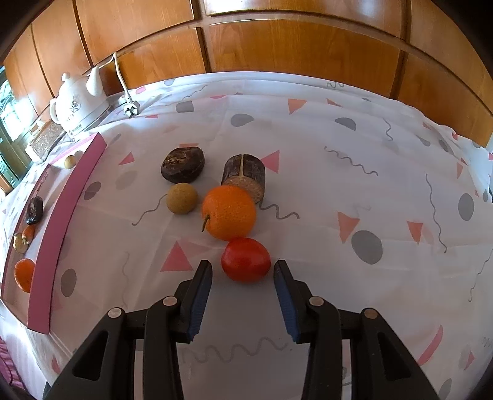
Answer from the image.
Question: Is the red tomato @ 246,259 slimmer than 20 millimetres?
A: No
B: Yes
Answer: A

Question: Does sliding the dark round fruit @ 182,164 across to the red tomato @ 246,259 bring it closer to the camera or take it farther from the camera?
A: farther
B: closer
Answer: B

Question: Which is it in the photo: is the red tomato @ 246,259 up or down from the dark round fruit @ 182,164?
A: up
B: down
Answer: B

Question: In the displayed image, does the brown cylinder lie down or up relative to the red tomato @ 246,259?
A: down
B: up
Answer: B

Question: vertically in the picture, does the tan round fruit @ 182,198 go down or up to reach the red tomato @ 246,259?
A: down
B: up
Answer: A

